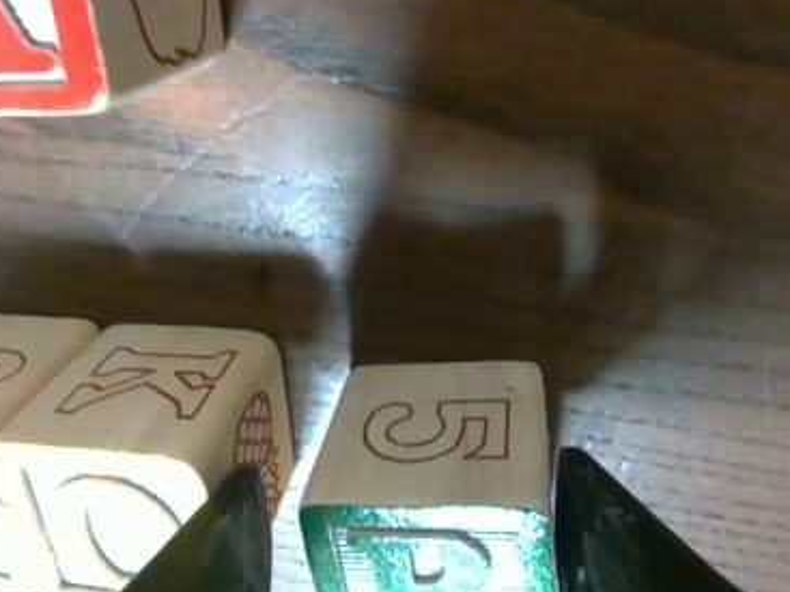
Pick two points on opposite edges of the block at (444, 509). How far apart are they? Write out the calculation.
Physical span: about 2.9 cm
Endpoints: (301, 515), (549, 505)
Apparent span = sqrt((549 - 301)^2 + (515 - 505)^2) = 248 px
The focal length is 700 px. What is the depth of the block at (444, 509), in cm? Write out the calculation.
Distance = focal length * physical span / apparent span = 700 * 2.9 / 248 = 8.2 cm
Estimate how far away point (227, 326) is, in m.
0.111
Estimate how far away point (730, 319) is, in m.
0.097
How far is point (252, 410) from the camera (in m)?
0.101
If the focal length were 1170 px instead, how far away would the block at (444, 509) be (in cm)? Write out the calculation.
Distance = focal length * physical span / apparent span = 1170 * 2.9 / 248 = 13.7 cm
